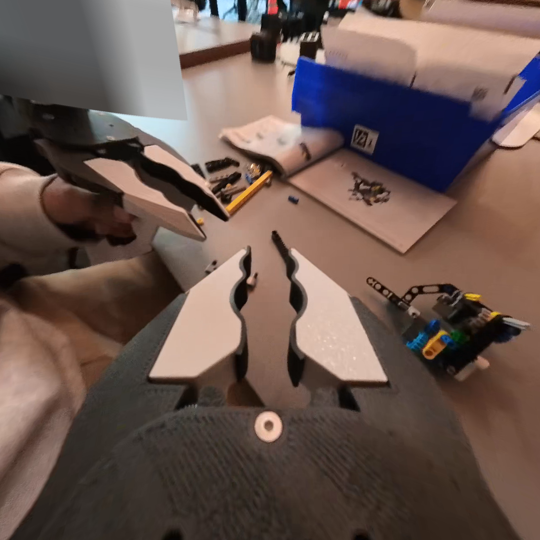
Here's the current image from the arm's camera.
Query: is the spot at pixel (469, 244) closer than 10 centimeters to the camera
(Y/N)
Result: N.
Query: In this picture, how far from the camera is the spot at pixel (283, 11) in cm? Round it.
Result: Roughly 267 centimeters.
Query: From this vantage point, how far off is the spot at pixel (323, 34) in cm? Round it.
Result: Roughly 30 centimeters.
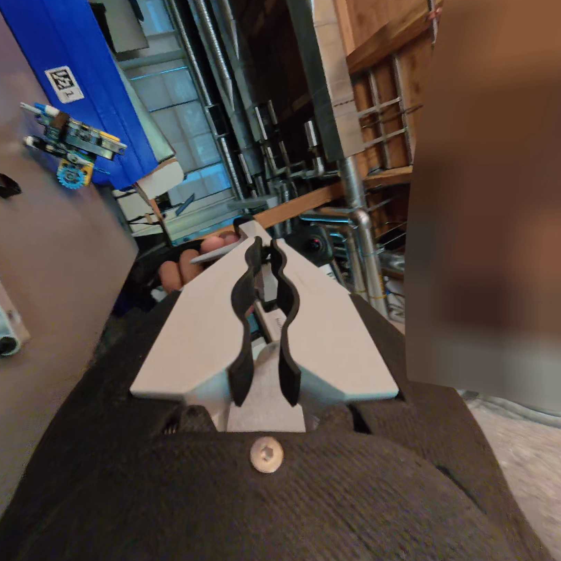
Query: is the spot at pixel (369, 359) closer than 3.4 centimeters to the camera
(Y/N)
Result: N.
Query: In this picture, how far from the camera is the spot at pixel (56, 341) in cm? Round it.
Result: Roughly 14 centimeters.
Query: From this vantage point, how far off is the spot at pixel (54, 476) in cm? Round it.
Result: Roughly 5 centimeters.
